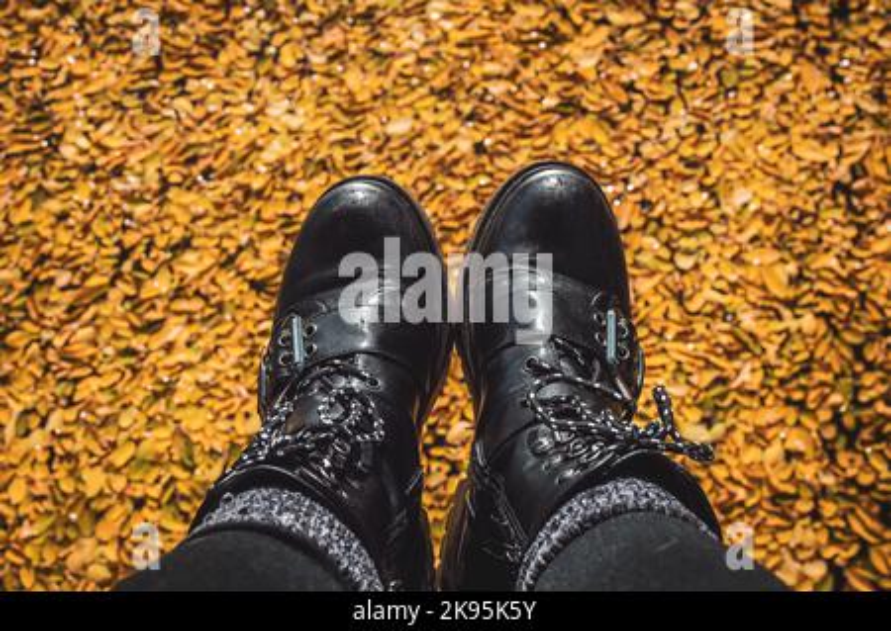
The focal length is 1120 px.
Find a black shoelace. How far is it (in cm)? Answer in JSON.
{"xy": [604, 424], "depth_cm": 62.8}
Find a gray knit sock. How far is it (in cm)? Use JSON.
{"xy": [596, 515], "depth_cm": 55.4}
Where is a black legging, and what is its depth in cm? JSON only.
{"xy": [571, 566], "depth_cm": 53.2}
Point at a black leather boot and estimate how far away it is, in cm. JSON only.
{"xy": [551, 380], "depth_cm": 68.7}
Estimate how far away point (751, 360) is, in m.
0.821
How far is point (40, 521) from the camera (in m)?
0.813
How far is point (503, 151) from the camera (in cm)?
85.0
